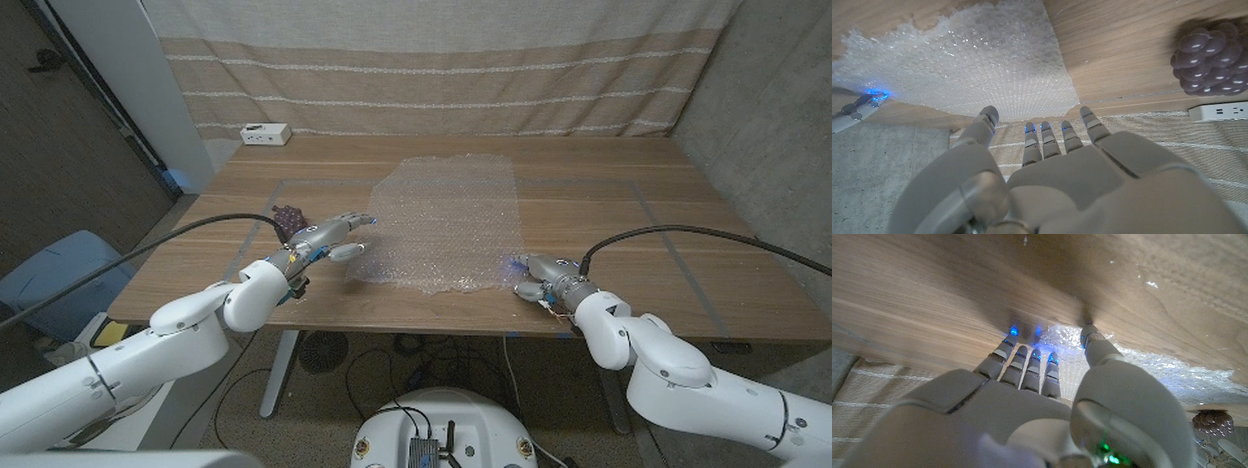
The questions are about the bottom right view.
Is the point at (1094, 340) out past 81 mm from the camera? yes
What is the direct line distance between the point at (985, 276) and the point at (885, 369)? (in millimeters) Tell me briefly. Estimated: 769 mm.
If I'm looking through this camera, how far away is the point at (1006, 275)? (in millimeters) Tell me briefly. 103 mm, roughly.
How far is the point at (963, 245) to the point at (1006, 275)? (in millimeters) Tell me briefly. Estimated: 28 mm.
Estimate the camera's range to the point at (885, 369). (in millimeters) Tell me briefly. The camera is 585 mm from the point at (885, 369).
Tell me how far into the scene the point at (1106, 252) sits, measured from the camera. (in millimeters) Tell me briefly. 78 mm.
